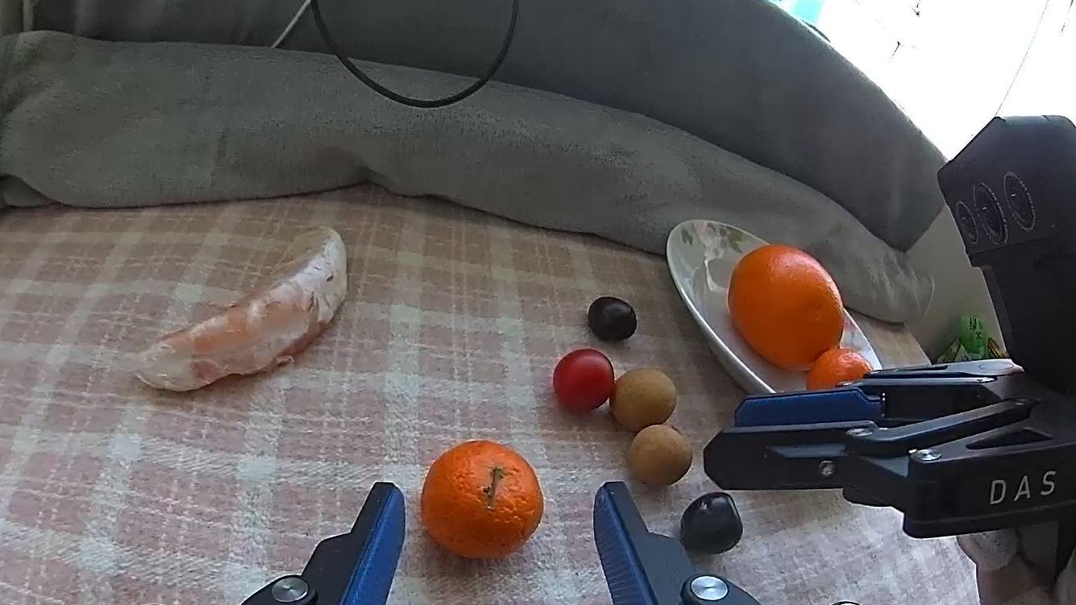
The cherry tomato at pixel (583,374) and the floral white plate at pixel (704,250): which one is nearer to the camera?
the cherry tomato
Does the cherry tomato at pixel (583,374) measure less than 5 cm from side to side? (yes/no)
yes
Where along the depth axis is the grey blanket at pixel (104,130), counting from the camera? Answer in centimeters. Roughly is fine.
18 cm
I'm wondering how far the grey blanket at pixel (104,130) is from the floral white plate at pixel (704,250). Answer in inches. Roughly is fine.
14 in
